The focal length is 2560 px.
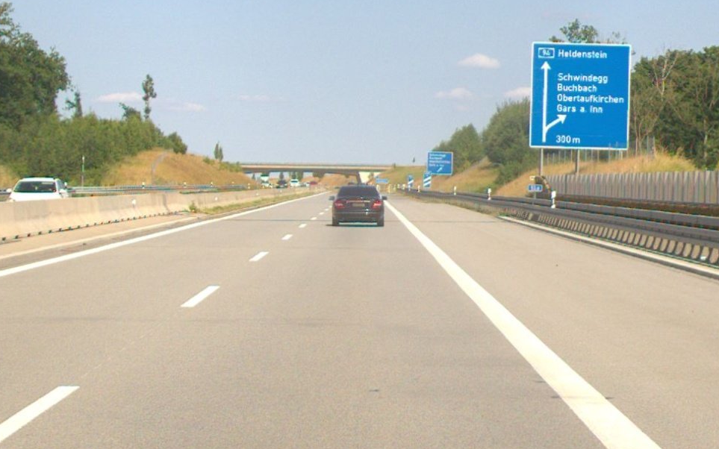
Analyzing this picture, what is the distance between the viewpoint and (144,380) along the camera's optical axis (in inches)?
741

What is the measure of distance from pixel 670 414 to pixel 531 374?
11.5 feet

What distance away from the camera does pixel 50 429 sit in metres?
15.1

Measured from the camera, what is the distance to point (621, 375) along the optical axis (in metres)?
19.8

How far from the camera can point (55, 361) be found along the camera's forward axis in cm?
2050

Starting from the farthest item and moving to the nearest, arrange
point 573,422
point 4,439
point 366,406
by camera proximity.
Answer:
point 366,406 > point 573,422 > point 4,439

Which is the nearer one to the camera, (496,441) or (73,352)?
(496,441)

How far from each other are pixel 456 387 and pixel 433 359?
2776mm

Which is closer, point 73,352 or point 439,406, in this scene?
point 439,406

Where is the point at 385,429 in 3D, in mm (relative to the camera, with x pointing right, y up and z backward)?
(158, -1227, -15368)

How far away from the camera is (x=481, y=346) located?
23172mm

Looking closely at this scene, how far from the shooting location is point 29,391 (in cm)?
1783

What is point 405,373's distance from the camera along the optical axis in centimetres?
1979

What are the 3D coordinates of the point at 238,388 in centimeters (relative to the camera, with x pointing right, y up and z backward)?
(-86, -117, -1829)

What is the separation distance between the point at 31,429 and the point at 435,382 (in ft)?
15.4

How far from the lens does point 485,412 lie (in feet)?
54.5

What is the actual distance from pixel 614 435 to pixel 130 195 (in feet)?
205

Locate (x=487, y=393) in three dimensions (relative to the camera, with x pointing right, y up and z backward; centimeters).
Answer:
(91, -119, -1816)

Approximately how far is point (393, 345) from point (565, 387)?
4729mm

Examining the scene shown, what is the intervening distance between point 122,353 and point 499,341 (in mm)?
3859

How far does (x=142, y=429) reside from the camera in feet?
50.3

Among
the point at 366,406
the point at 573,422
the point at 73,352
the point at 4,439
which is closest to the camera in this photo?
the point at 4,439

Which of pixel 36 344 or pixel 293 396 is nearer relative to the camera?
pixel 293 396
